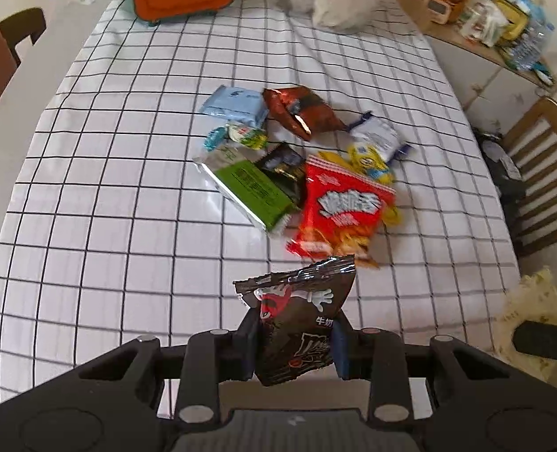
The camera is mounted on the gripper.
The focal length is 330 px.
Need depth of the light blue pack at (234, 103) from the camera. About 15.8 in.
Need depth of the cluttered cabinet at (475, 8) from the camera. About 24.1 in.
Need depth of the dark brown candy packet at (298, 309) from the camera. About 4.9 in.
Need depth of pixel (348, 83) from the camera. About 19.3 in.
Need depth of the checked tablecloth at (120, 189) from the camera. About 13.2 in.
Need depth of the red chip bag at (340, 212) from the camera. About 13.1 in.
